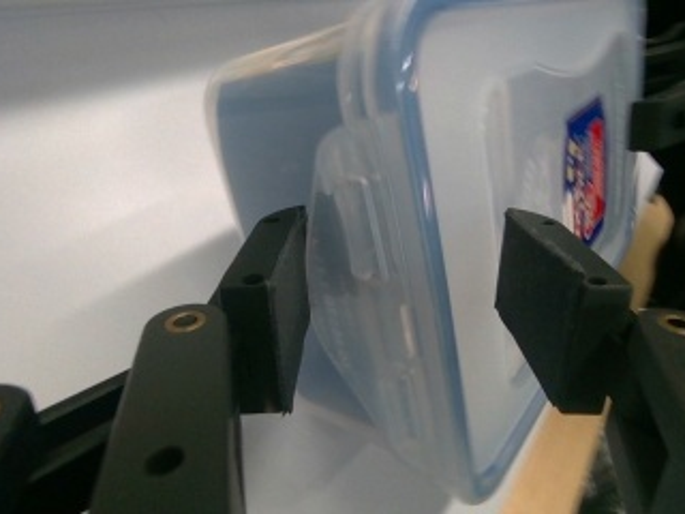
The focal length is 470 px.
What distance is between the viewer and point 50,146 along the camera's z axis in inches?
6.44

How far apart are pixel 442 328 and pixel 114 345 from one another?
0.098 metres

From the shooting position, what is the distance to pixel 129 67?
195 mm

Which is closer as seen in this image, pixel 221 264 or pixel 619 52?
pixel 221 264

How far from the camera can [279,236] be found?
10.1 cm

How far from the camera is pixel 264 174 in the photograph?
0.450ft

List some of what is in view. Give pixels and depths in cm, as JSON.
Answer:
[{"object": "container", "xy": [478, 138], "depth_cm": 12.5}]

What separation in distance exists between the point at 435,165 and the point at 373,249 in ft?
0.078

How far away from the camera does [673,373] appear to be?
5.9 cm

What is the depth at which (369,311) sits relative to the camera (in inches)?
4.70

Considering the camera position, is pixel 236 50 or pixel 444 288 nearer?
pixel 444 288

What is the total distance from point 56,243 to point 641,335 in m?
0.158

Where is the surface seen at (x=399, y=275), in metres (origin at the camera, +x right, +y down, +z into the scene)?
(0.013, 0.004, 0.107)

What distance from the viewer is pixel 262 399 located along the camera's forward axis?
87mm

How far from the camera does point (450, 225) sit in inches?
4.41

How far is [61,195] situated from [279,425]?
0.103 m

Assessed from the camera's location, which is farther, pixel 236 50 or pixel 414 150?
pixel 236 50

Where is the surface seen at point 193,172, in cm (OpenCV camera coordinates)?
(-5.8, -3.3, 18.6)
